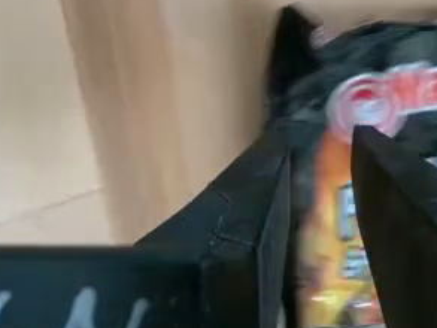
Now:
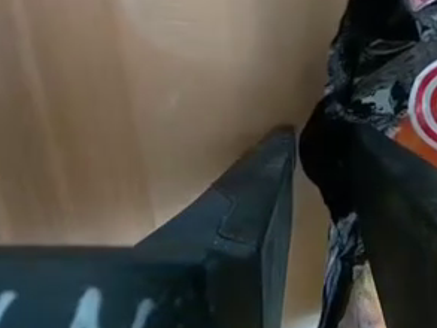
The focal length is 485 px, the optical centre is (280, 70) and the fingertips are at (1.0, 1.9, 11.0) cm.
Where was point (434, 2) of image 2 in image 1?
[333, 41]
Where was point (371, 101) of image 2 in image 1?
[299, 113]
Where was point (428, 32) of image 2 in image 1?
[331, 62]
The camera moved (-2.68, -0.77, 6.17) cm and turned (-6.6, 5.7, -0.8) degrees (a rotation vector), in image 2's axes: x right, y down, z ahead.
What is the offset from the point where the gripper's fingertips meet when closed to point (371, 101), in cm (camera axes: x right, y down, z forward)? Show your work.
Same point in image 1: (299, 113)
Lens distortion: small
Corrected for the turn = (299, 113) rotated by (6.6, -5.7, 0.8) degrees = (250, 57)
Parallax in x = 250 − 371 = -121 px
Pixels from centre = 250 − 280 = -30 px
Depth = (focal length × move right − pixels from centre × move ahead) ÷ parallax = (485 × (-2.68) − (-30) × 6.17) ÷ (-121) = (-1299.8 − (-185.1)) ÷ (-121) = -1114.7 ÷ (-121) = 9.2 cm
Right of the camera = (x − centre x) × depth ÷ focal length = (371 − 280) × 9.2 ÷ 485 = 1.7 cm
Down from the camera = (y − centre y) × depth ÷ focal length = (101 − 70) × 9.2 ÷ 485 = 0.6 cm
From the fingertips = (right, down, depth) − fingertips = (1.7, 0.6, 9.2) − (1.0, 1.9, 11.0) = (0.7, -1.3, -1.8) cm
Between the fingers? no
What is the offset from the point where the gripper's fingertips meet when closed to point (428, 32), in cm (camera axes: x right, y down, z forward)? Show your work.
Same point in image 1: (331, 62)
Lens distortion: small
Corrected for the turn = (331, 62) rotated by (6.6, -5.7, 0.8) degrees = (283, 6)
Parallax in x = 283 − 428 = -145 px
Pixels from centre = 283 − 280 = 3 px
Depth = (focal length × move right − pixels from centre × move ahead) ÷ parallax = (485 × (-2.68) − 3 × 6.17) ÷ (-145) = (-1299.8 − 18.51) ÷ (-145) = -1318.31 ÷ (-145) = 9.1 cm
Right of the camera = (x − centre x) × depth ÷ focal length = (428 − 280) × 9.1 ÷ 485 = 2.8 cm
Down from the camera = (y − centre y) × depth ÷ focal length = (32 − 70) × 9.1 ÷ 485 = -0.7 cm
From the fingertips = (right, down, depth) − fingertips = (2.8, -0.7, 9.1) − (1.0, 1.9, 11.0) = (1.8, -2.6, -1.9) cm
Between the fingers? no
